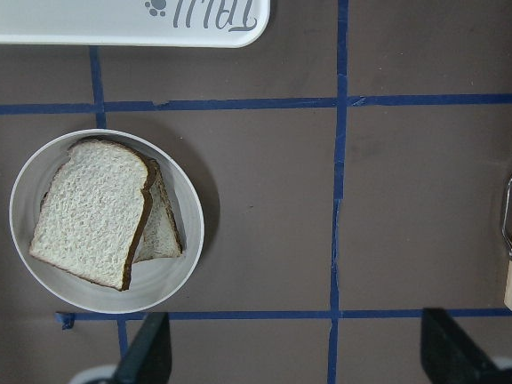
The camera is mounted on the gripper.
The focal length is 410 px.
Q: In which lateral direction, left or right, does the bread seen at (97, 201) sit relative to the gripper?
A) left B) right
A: A)
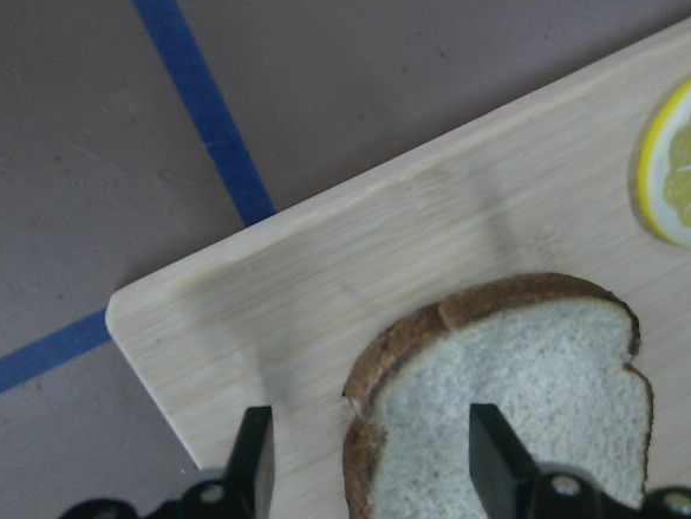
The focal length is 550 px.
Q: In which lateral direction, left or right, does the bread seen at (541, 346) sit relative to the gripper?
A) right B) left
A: A)
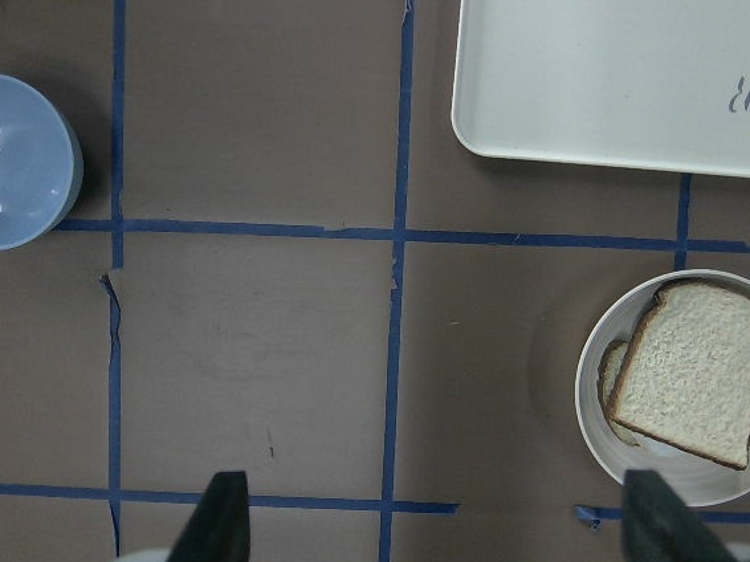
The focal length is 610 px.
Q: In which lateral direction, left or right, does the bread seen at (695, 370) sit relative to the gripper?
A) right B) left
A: A)
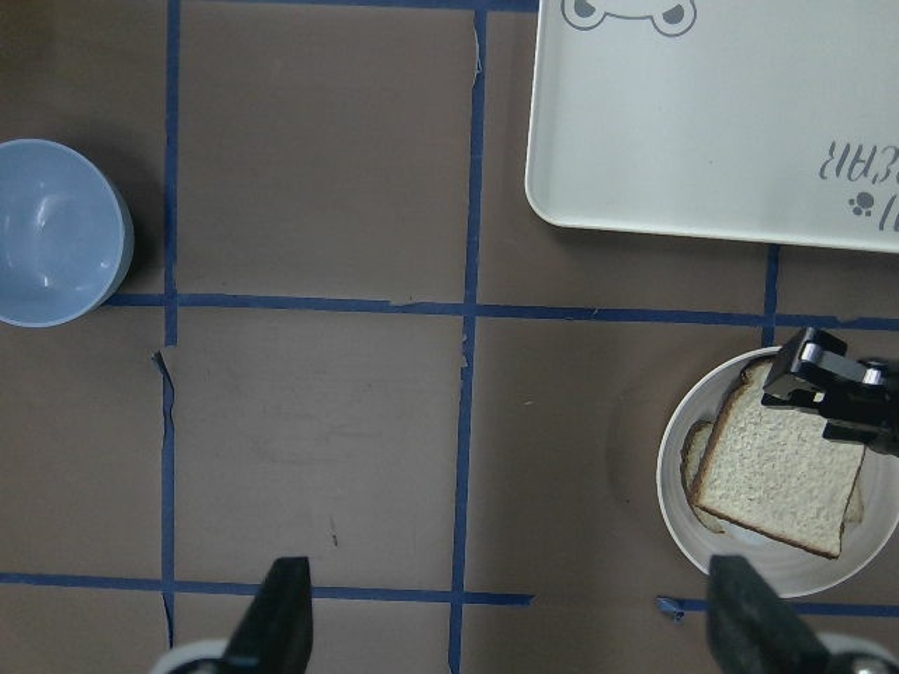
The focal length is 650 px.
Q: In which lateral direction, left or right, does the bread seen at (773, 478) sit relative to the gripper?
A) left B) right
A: B)
